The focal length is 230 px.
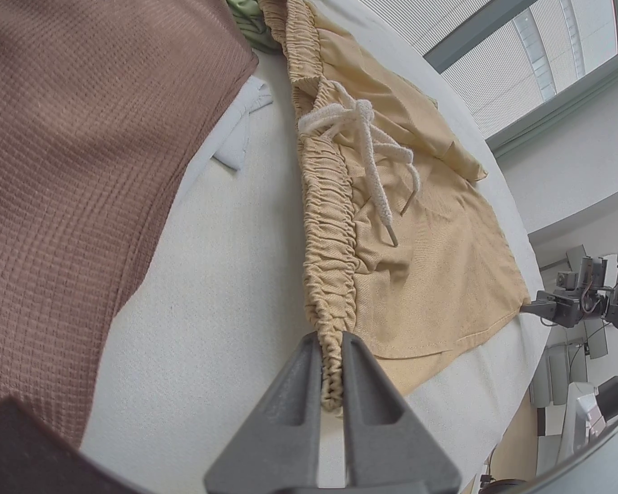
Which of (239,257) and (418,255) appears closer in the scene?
(239,257)

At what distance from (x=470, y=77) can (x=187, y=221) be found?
179.3 cm

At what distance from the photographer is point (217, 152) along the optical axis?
0.378ft

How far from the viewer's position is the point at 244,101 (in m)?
0.126

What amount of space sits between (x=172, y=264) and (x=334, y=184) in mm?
85

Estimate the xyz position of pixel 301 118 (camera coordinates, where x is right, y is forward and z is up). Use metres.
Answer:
(-0.005, 0.118, 0.072)

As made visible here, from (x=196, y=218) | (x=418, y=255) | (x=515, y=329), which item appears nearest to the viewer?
(x=196, y=218)

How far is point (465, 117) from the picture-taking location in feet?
2.607

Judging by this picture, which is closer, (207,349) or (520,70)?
(207,349)

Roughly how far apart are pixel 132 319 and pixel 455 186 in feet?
1.197

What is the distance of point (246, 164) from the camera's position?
0.129 m

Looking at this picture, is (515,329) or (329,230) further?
(515,329)

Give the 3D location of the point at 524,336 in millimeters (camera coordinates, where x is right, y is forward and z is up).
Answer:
(422, 341, -196)

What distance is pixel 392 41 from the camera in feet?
1.719

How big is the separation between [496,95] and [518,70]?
244mm

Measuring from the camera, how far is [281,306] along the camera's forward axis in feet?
0.380

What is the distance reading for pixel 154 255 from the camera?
0.089m

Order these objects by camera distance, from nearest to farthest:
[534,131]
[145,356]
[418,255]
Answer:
[145,356], [418,255], [534,131]

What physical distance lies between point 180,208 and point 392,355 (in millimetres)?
143

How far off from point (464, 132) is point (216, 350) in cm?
85.4

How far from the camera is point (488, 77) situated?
1002 mm

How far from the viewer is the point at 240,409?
3.50 inches

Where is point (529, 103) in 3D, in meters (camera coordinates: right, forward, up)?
(1.694, 1.096, 1.050)
